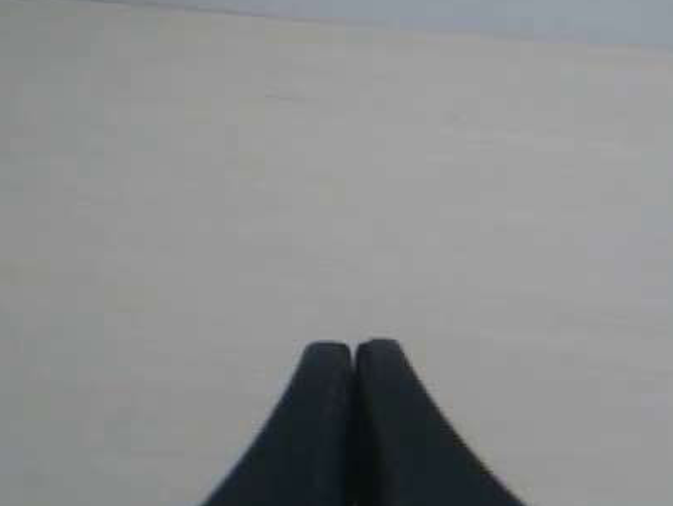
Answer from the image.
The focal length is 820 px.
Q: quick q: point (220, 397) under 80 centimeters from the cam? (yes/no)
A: Yes.
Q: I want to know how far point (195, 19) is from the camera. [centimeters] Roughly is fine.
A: The depth is 66 centimeters.
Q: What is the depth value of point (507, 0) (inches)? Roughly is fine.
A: Around 26 inches.
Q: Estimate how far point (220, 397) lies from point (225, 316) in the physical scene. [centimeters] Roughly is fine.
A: 5 centimeters
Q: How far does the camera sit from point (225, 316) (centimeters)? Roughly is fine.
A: Somewhere near 39 centimeters.
